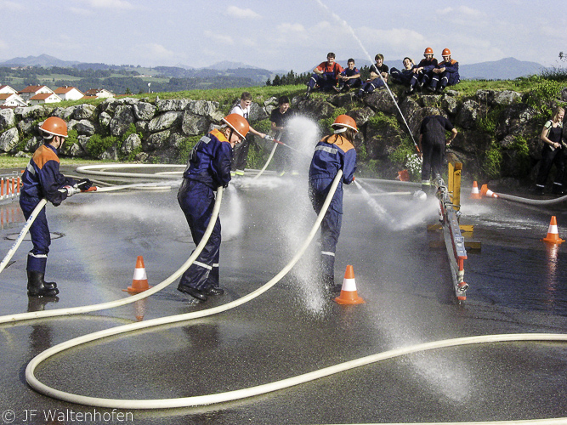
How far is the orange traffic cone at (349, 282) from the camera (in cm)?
589.8
